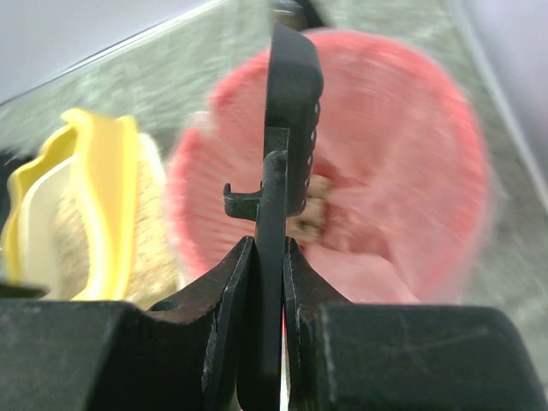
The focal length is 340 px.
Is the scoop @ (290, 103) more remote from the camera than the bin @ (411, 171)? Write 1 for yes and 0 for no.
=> 0
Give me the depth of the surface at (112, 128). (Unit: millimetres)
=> 502
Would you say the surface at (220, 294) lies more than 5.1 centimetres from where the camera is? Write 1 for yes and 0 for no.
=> 1
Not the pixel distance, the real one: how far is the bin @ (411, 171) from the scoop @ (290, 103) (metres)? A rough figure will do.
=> 0.18
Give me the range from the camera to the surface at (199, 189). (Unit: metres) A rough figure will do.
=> 0.32
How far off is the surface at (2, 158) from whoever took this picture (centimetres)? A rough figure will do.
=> 63
